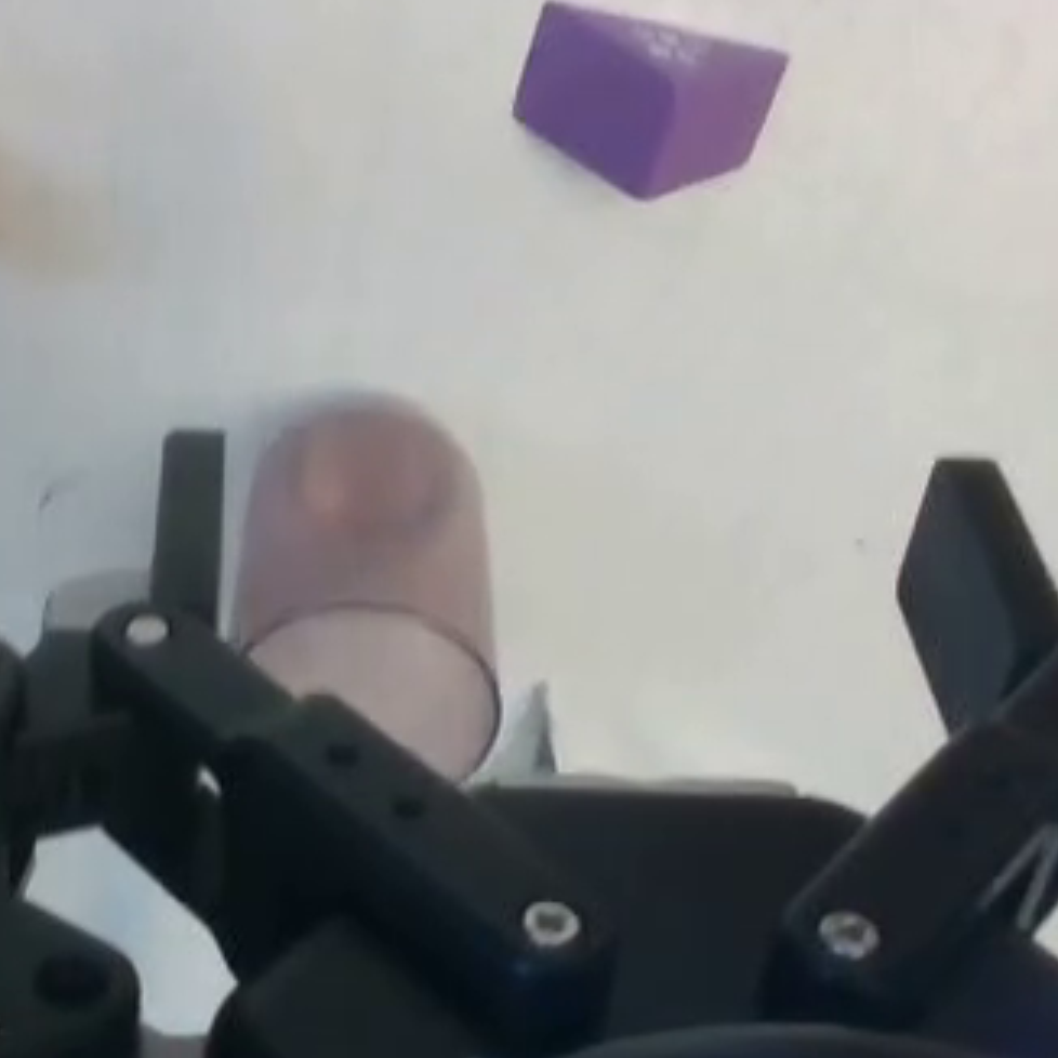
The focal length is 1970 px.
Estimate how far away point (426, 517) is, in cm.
50.5
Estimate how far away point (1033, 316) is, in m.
0.499
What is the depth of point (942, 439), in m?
0.525
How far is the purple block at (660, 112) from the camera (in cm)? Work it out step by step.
Physical size ≈ 5.7 cm
Endpoints: (520, 79), (757, 136)
Size in pixels = sqrt((757 - 520)^2 + (136 - 79)^2) = 244 px
Distance from the camera = focal length * physical size / size in pixels = 1970 * 5.7 / 244 = 46.0 cm
